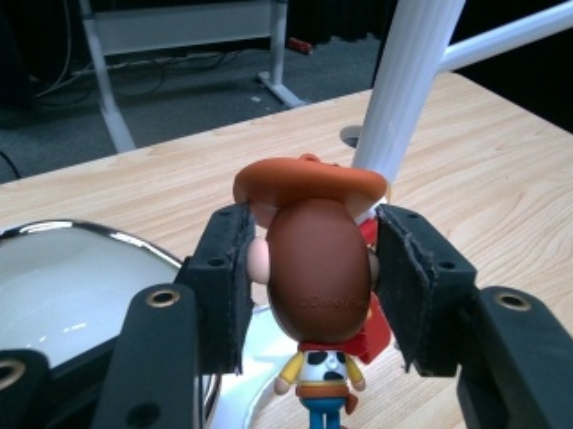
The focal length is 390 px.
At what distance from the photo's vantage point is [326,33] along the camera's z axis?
239.4 cm

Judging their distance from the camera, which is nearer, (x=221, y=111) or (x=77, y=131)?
(x=77, y=131)

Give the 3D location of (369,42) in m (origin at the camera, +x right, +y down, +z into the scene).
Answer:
(0.530, -1.103, 2.490)

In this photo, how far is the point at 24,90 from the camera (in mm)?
1277

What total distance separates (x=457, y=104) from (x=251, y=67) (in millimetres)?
1690

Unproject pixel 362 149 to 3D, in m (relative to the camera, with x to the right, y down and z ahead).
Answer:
(0.030, -0.026, 0.157)

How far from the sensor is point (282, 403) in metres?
0.233

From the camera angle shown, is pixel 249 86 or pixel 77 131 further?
pixel 249 86

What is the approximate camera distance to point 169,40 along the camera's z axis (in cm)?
153.7

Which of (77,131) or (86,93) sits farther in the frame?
(86,93)

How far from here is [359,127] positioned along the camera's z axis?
0.458 m

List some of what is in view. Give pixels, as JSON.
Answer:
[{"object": "orange hat", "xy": [308, 179]}]

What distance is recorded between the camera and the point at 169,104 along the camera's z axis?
5.596 ft

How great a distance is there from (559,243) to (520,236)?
0.035 m

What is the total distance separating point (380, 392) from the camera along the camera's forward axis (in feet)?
0.796

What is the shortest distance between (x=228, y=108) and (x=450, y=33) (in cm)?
168.7

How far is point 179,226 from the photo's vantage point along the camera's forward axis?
1.062 feet
